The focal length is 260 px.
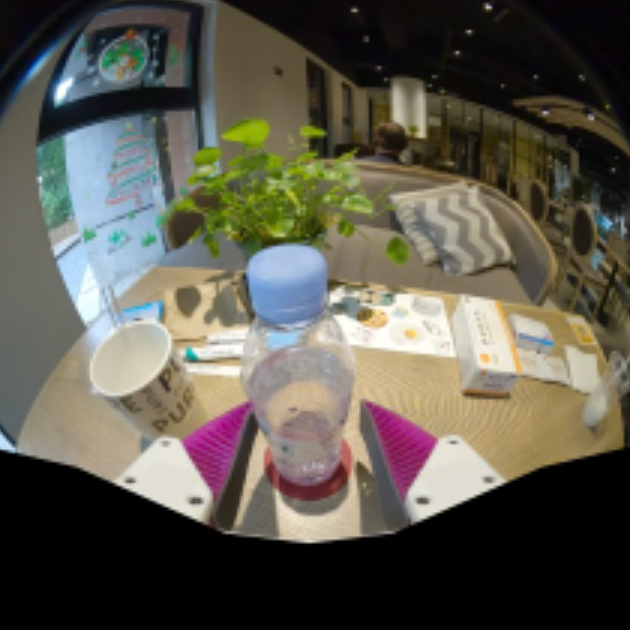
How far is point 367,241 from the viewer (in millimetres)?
1152

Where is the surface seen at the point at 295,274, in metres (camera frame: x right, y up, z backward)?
(-0.007, 0.014, -0.090)

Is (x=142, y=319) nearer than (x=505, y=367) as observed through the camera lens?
No

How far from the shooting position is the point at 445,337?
1.234 feet

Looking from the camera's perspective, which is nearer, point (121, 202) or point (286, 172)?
point (286, 172)

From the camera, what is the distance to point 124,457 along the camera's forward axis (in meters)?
0.21

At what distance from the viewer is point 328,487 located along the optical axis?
213 millimetres

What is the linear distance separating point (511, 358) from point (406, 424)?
25.8cm

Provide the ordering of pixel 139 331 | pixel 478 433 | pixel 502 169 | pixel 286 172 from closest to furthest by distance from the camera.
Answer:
pixel 139 331, pixel 478 433, pixel 286 172, pixel 502 169

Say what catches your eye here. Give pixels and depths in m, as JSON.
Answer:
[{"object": "poster board", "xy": [115, 175], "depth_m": 0.829}, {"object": "pale blue cap", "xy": [286, 283], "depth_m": 0.088}, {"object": "striped seat", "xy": [454, 226], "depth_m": 0.953}, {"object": "wooden counter", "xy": [424, 379], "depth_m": 0.317}]

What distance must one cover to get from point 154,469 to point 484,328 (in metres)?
0.38

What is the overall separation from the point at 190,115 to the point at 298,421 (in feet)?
6.08

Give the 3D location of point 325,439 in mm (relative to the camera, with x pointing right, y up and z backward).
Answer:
(6, -70, -136)

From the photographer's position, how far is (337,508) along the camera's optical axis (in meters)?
0.20

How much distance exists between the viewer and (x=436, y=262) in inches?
40.48

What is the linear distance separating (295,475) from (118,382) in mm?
189

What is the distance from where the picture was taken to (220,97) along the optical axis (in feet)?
3.86

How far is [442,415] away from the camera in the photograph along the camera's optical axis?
0.27 m
